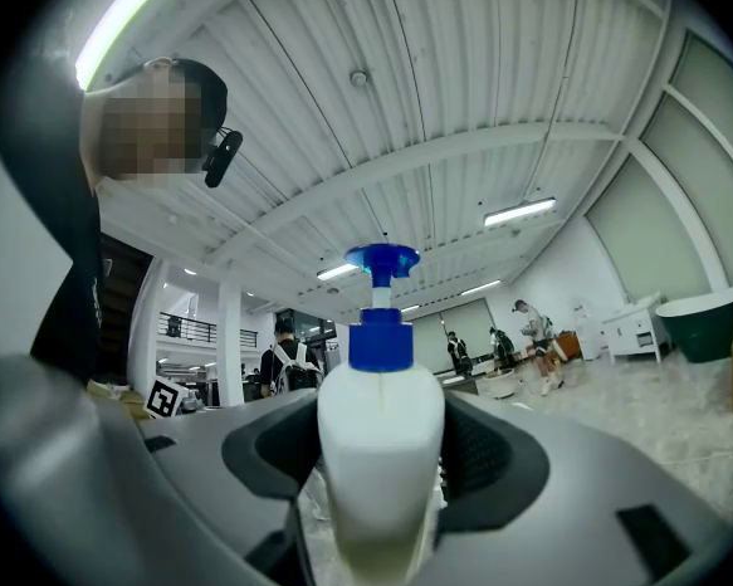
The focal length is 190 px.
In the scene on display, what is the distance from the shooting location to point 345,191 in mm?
1637

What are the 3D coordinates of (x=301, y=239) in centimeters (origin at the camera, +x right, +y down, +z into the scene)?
(-85.6, -69.6, 238.8)

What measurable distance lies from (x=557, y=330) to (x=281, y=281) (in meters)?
6.27

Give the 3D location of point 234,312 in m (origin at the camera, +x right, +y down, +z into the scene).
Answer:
(-1.768, 0.248, 2.282)

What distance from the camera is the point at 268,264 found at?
2.71 m

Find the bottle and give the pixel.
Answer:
(381, 460)

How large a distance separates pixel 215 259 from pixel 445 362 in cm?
636.1

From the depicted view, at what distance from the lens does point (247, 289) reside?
2800 millimetres

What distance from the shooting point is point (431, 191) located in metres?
2.01

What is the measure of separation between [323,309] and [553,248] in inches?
222.41

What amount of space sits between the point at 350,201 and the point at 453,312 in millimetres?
5282

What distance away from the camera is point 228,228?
190.6 centimetres

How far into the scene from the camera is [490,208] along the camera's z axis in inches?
92.02

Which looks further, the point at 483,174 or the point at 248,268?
the point at 248,268

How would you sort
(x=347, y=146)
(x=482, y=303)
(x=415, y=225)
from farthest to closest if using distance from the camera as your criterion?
(x=482, y=303) > (x=415, y=225) > (x=347, y=146)

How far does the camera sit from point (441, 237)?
289.5 centimetres

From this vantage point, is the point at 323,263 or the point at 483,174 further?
the point at 323,263

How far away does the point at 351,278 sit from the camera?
3.63 metres
